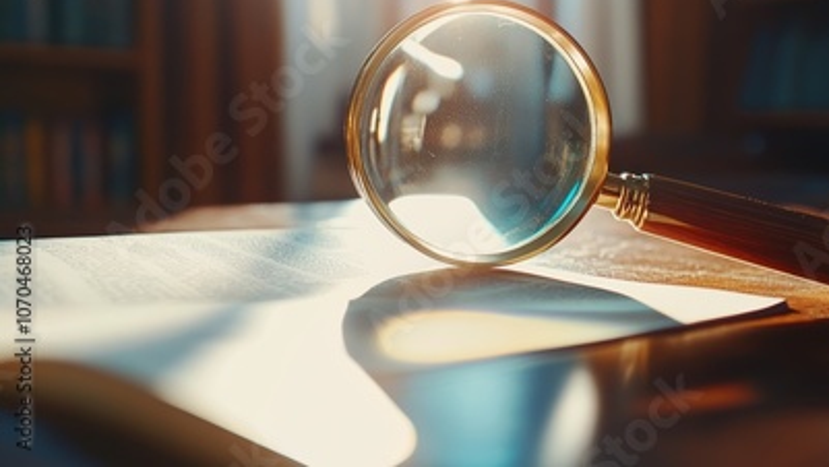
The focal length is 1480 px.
- Depth of the wooden handle at (790, 240) from the viewer in centimetres? A rough figure will do. Spell it out.
- forty-five centimetres
- Could you work out the distance between the magnifying glass at (540, 160) and pixel (424, 44) in centimetres? A rough figure will do. Spell it out.
- five centimetres
- Distance from the gold metal rim at (575, 67) to the wooden handle at (790, 240) in centimetres? A rough figure will do. Spell it out.
- nine centimetres
- How much is the distance from pixel (400, 213) to pixel (592, 182) in centimetres? A rough figure will do. Spell it out.
- six centimetres
